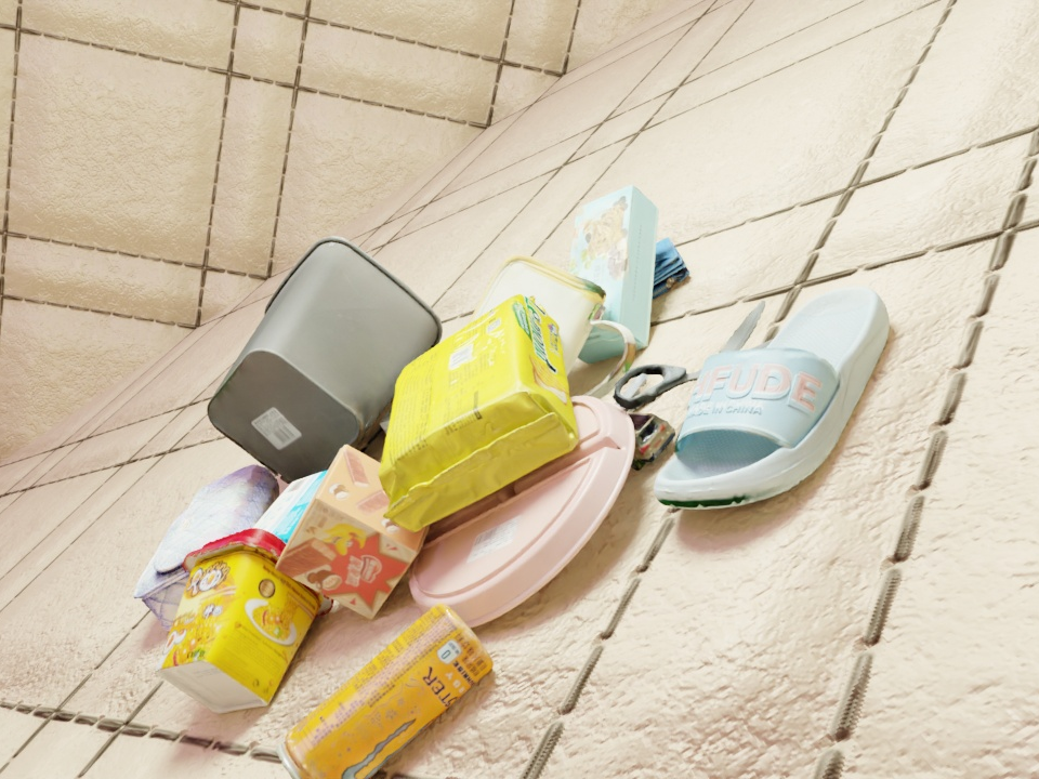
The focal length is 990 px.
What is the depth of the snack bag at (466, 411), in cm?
83.5
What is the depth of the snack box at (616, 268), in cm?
100.6
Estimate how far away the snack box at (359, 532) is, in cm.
83.2
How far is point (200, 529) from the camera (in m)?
1.077
